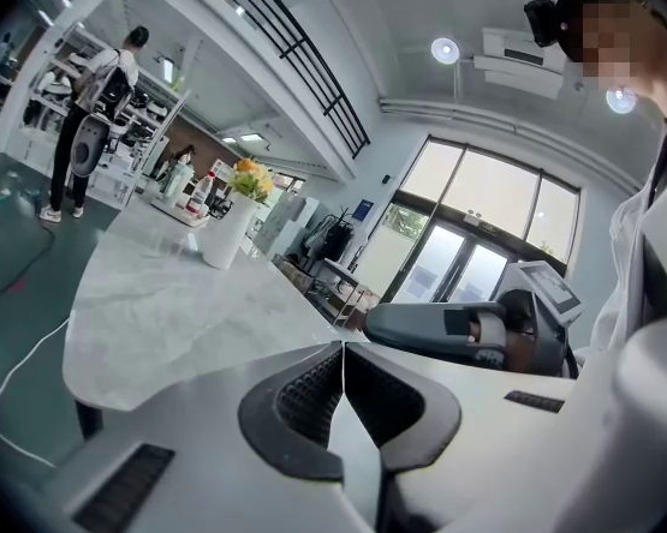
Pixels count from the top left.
From where this photo was taken, how far away is the point at [373, 159] in meters? Roughly is fine. Number only.

4.0

ok so the point at [341, 271] and the point at [445, 135], which one is further away from the camera in this shot

point at [445, 135]

At which pixel can you see a vase, and how far away, in meters?

[228, 232], 0.5 metres

